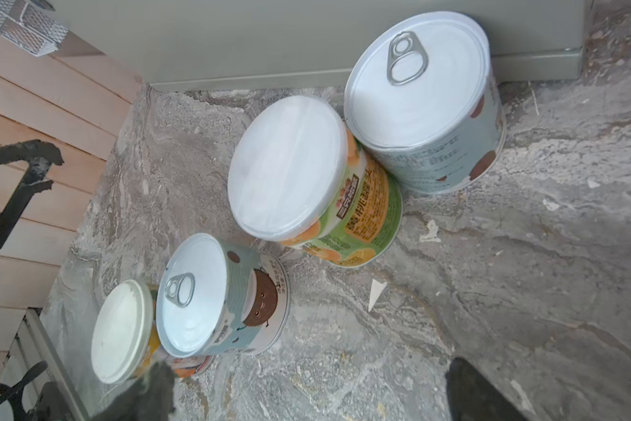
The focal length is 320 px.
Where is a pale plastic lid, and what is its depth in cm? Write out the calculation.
Pixel: (288, 163)
Opposite edges: (263, 238), (310, 97)
Size in pixels = sqrt((310 - 263)^2 + (238 - 97)^2) = 149 px
Actual size ≈ 7.2 cm
Depth = focal length * actual size / size in pixels = 320 * 7.2 / 149 = 15.5 cm
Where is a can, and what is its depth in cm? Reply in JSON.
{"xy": [422, 97], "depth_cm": 15.9}
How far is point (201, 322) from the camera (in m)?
0.198
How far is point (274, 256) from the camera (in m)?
0.261
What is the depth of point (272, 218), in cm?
15.8
